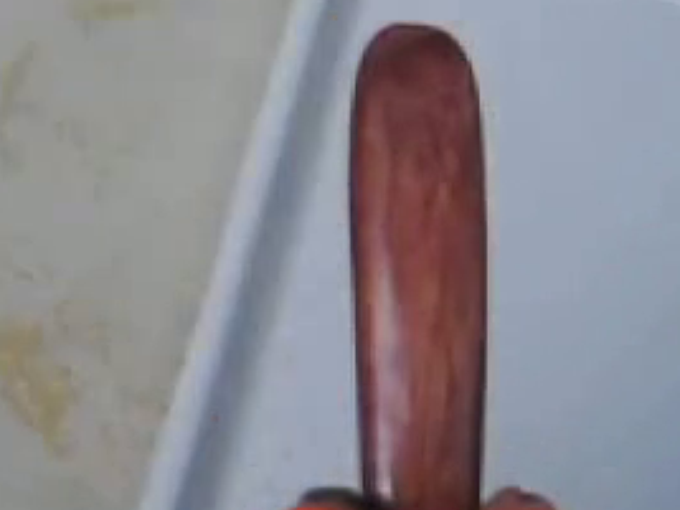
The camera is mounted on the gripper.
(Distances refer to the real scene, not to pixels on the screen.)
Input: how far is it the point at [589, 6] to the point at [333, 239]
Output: 109mm.
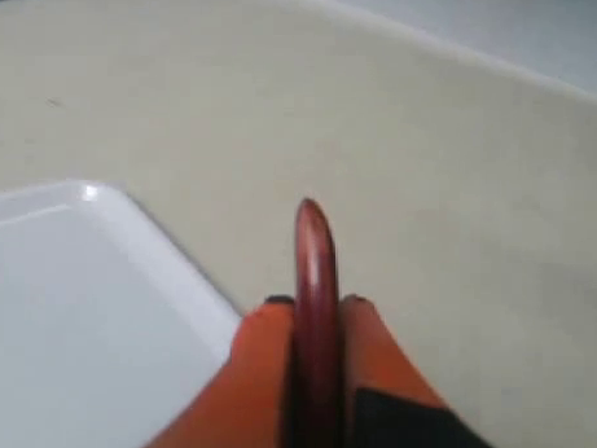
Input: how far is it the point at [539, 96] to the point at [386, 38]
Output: 188mm.
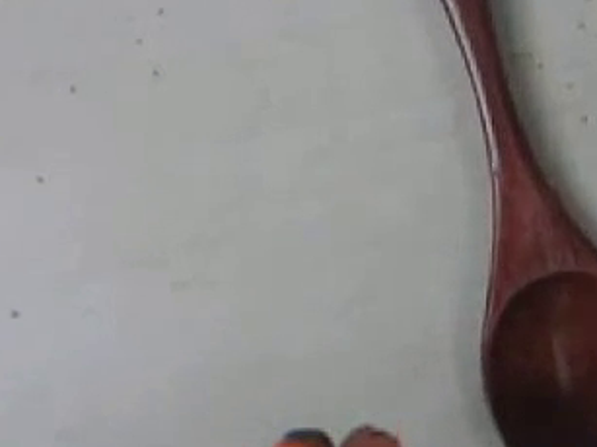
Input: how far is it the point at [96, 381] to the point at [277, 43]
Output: 85mm.
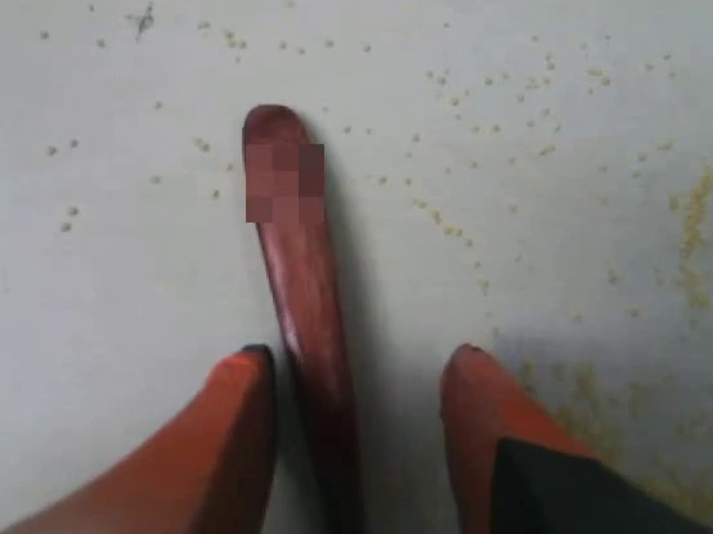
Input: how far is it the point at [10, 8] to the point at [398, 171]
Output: 86mm.
